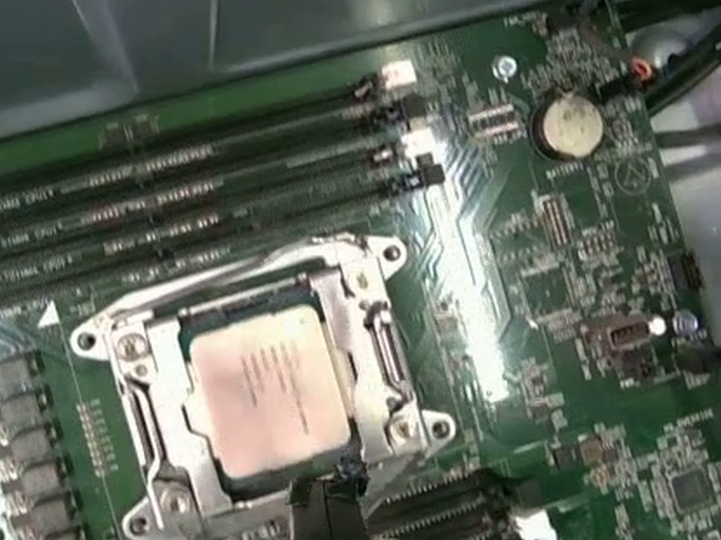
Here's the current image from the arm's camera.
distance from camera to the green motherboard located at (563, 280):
0.229 metres.
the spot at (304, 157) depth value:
0.208 metres.
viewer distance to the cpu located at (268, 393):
0.200 metres.
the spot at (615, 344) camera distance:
0.219 metres.
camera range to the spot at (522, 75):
0.226 metres.
